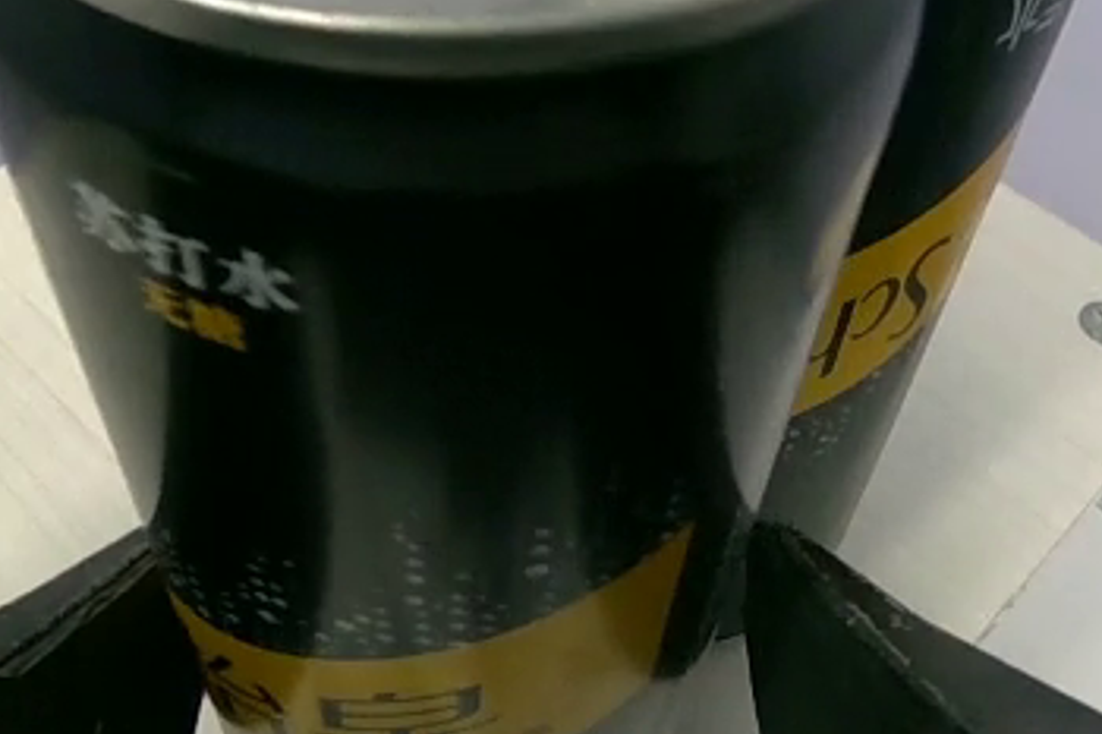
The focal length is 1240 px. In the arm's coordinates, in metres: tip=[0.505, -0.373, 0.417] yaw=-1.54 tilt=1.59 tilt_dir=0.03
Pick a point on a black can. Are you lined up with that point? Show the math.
Black can: pixel (442, 266)
Where the gripper would land if lowered straight down: (462, 719)
Gap right in the picture ≈ -0.005 m
Gap up in the picture ≈ -0.037 m (measured parallel to the ground, though from here the point appears above the landing spot)
Picture right, in the arm's axes = (cos(yaw), sin(yaw)) = (cos(-1.54), sin(-1.54)) = (0.031, -1.000)
Picture up, in the arm's axes = (-sin(yaw), cos(yaw)) = (1.000, 0.031)
Move = gap right × picture right + gap up × picture up = -0.005 × (0.031, -1.000) + (-0.037) × (1.000, 0.031) = (-0.037, 0.004) m
Goal = tip + move = (0.505, -0.373) + (-0.037, 0.004) = (0.468, -0.369) m
Length of the move = √((-0.037)² + 0.004²) = 0.037 m
Lined up (within 0.02 m)? 0.037 ≥ 0.02, so no
